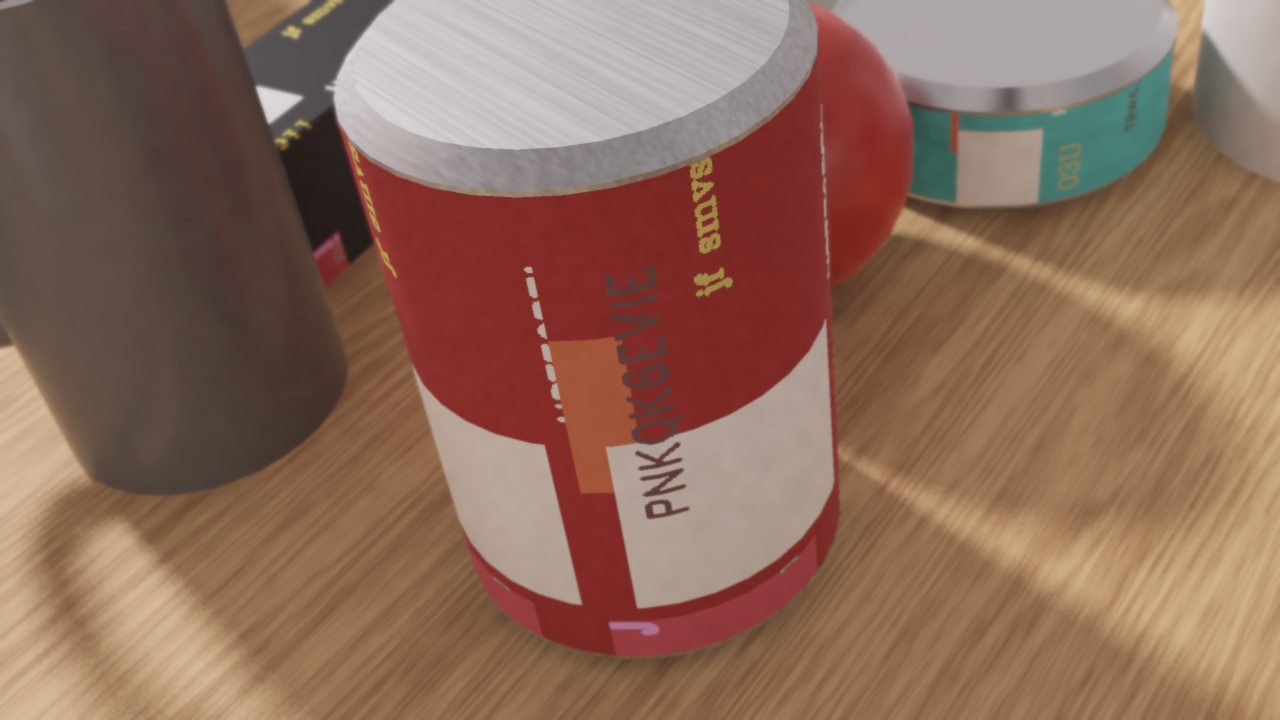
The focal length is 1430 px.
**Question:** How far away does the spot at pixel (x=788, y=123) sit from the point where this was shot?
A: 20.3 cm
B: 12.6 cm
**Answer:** A

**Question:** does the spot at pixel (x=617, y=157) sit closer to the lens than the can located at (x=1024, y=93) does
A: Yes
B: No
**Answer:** A

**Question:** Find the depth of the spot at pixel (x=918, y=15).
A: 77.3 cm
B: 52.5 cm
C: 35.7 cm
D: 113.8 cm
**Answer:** C

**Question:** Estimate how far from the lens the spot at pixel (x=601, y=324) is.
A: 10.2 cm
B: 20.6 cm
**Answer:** B

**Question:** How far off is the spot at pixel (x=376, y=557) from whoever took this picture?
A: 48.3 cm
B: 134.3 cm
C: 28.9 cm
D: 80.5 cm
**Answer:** C

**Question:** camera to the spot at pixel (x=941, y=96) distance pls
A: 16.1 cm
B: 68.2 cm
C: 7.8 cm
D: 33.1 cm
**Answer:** D

